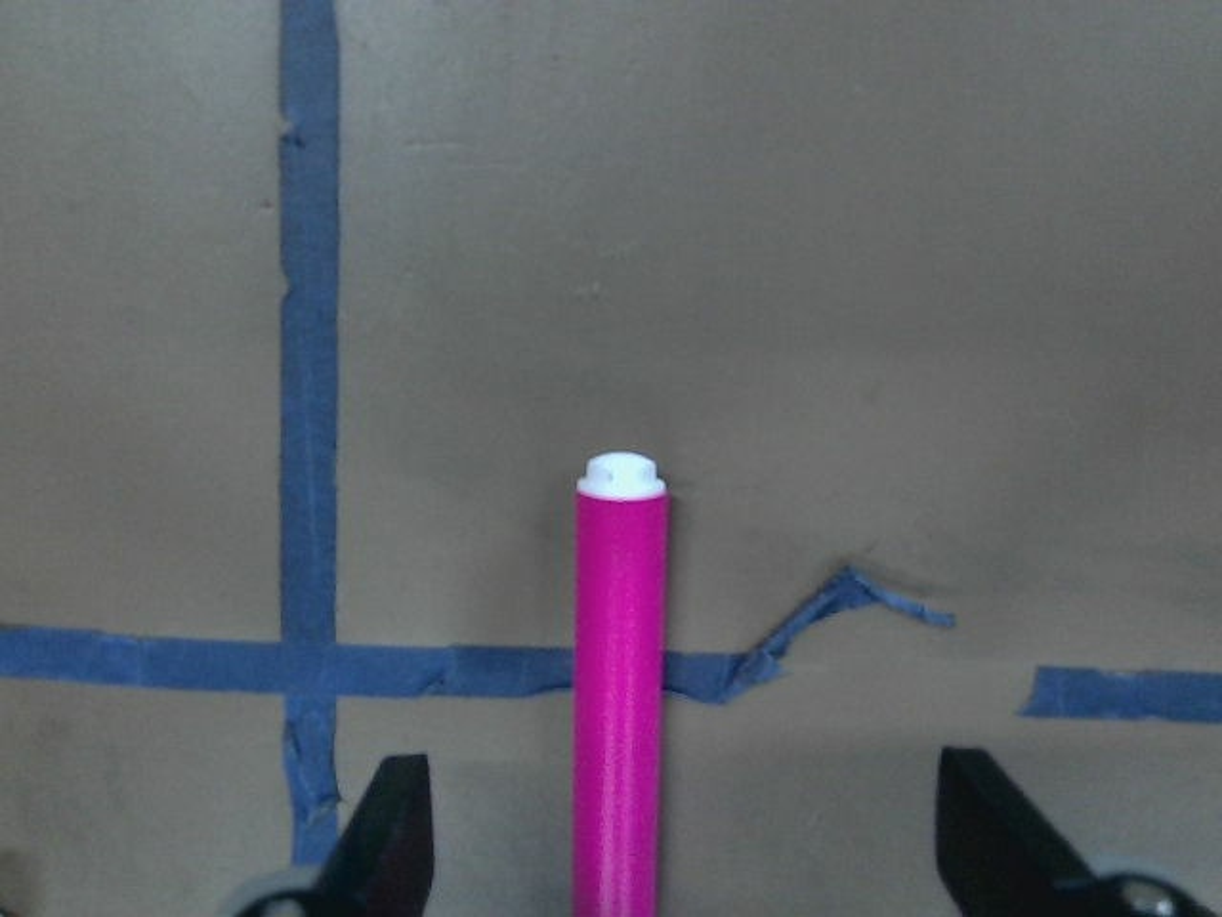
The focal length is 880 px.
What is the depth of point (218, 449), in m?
0.159
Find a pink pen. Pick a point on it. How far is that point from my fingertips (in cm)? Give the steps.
Where the fingertips would meet: pixel (681, 785), depth ≈ 16.0 cm
Pink pen: pixel (621, 491), depth ≈ 15.1 cm
Forward = object depth − fingertip depth = 15.1 − 16.0 = -0.9 cm
Right of the fingertips ≈ -1.1 cm
Down from the fingertips ≈ -5.3 cm
Total distance = √(forward² + right² + down²) = √((-0.9)² + (-1.1)² + (-5.3)²) = 5.5 cm
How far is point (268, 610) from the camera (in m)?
0.163
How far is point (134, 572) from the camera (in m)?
0.161
